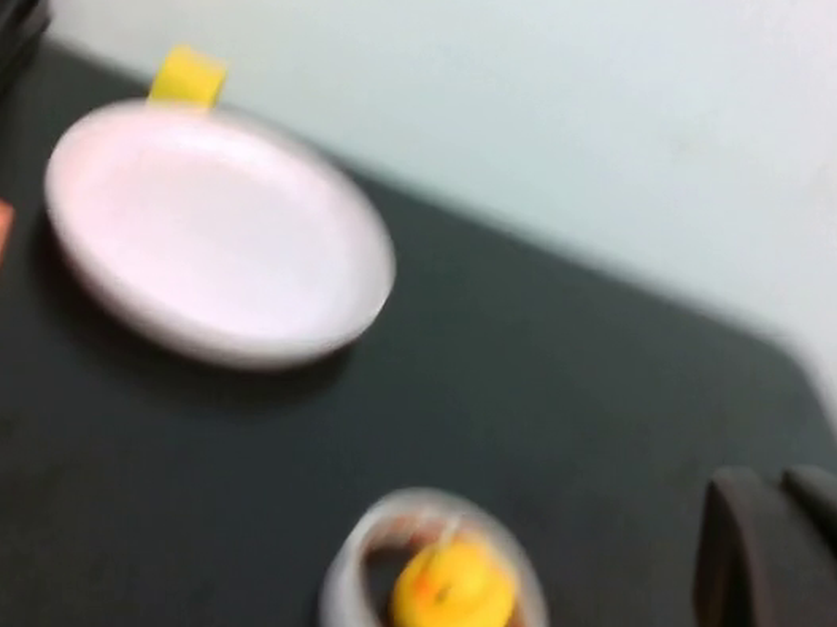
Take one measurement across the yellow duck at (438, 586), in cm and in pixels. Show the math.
True span ~ 5.3 cm
Endpoints: (394, 586), (515, 586)
Span in the image = 515 - 394 = 121 px
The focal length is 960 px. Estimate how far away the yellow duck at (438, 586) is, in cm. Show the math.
Distance from the camera = focal length * true span / span in the image = 960 * 5.3 / 121 = 42.0 cm
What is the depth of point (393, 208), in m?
0.669
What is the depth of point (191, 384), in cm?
46.0
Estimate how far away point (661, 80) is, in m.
0.676
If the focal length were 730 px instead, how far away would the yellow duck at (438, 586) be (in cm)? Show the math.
Distance from the camera = focal length * true span / span in the image = 730 * 5.3 / 121 = 32.0 cm
